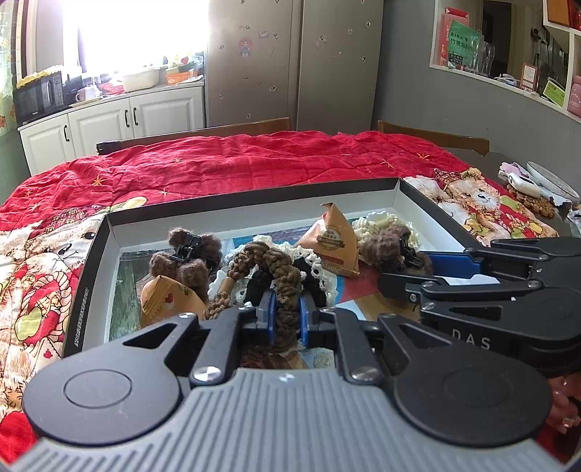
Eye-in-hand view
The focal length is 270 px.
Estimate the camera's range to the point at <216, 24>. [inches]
35.9
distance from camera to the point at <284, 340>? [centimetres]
13.1
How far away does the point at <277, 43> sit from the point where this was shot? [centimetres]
104.3
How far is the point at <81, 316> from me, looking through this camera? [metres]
0.131
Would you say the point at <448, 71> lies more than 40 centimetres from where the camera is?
yes
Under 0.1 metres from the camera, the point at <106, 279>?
no
